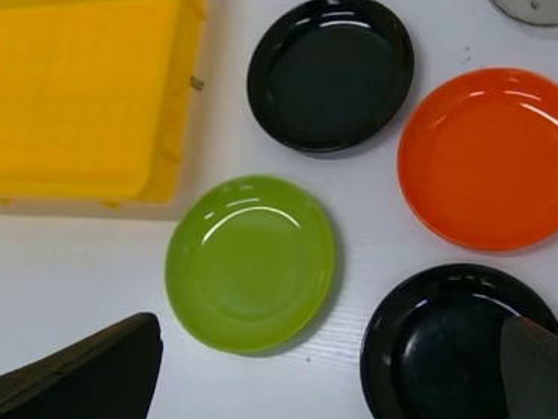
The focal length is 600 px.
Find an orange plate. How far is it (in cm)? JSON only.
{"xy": [496, 152], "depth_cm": 47.5}
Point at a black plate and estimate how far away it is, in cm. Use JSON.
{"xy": [433, 384], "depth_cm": 44.5}
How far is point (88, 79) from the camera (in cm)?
59.4
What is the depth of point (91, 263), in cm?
54.6
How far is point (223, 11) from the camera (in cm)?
57.6
